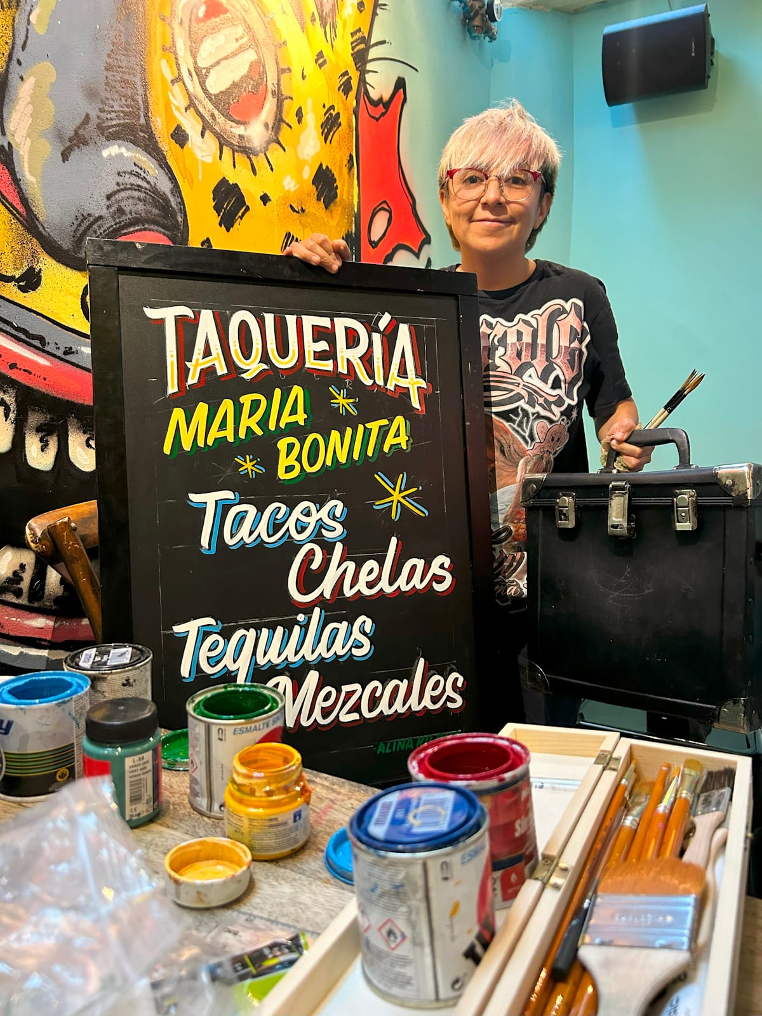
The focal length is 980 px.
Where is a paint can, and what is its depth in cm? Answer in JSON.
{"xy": [423, 891], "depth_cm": 46.8}
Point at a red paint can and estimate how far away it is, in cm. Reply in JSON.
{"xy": [495, 792], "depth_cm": 53.6}
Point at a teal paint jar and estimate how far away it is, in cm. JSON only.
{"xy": [126, 754], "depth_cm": 63.1}
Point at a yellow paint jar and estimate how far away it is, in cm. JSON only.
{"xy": [267, 801], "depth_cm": 61.2}
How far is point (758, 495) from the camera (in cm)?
94.1
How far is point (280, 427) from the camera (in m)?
0.944
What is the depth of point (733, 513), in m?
0.945
